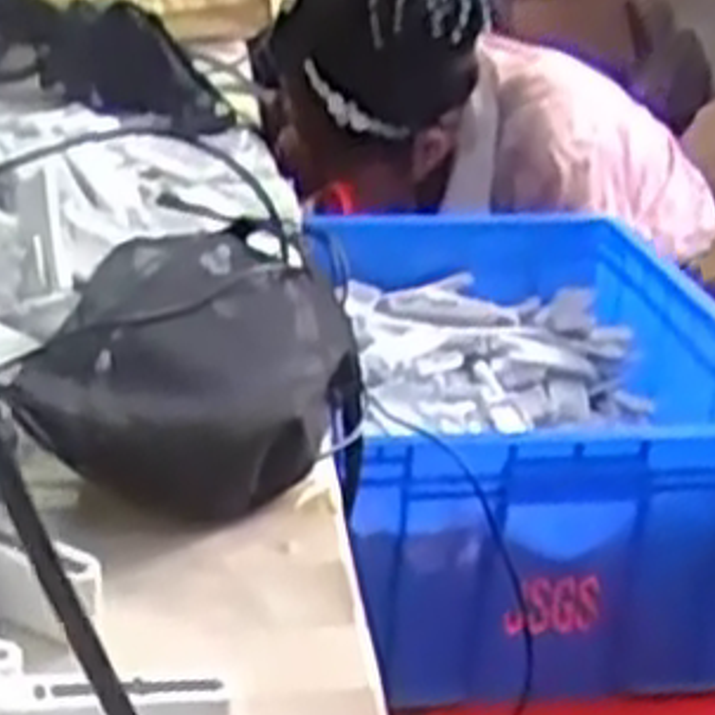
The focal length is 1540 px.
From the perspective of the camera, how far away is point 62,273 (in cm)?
101.7

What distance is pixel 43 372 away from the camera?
0.770 metres

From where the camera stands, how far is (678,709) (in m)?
1.144

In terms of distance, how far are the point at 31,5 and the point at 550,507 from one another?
1.053 metres

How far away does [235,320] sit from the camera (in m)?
0.947

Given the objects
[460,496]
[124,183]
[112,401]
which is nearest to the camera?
[112,401]

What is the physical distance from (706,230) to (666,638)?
91.4 cm

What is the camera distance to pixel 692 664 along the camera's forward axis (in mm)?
1162

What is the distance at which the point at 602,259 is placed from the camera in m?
1.531

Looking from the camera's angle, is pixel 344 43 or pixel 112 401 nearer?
pixel 112 401

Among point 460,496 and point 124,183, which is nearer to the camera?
point 460,496

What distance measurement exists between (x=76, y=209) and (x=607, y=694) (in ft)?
1.736

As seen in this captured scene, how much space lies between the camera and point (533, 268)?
1.550 meters

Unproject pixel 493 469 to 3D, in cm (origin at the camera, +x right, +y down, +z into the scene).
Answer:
(9.4, 7.8, 107.1)

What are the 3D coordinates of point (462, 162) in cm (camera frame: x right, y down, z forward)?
(11.0, -20.4, 166.7)

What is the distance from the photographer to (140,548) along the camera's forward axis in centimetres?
76.6

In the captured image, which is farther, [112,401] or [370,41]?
[370,41]

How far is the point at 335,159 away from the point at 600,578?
0.914m

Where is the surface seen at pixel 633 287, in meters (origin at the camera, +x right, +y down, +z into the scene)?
(0.260, -0.064, 1.487)

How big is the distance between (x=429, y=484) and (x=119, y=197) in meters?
0.370

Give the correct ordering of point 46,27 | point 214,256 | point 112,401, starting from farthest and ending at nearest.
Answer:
point 46,27 > point 214,256 > point 112,401

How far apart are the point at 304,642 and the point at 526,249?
0.907 meters

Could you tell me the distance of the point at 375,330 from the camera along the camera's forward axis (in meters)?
1.440
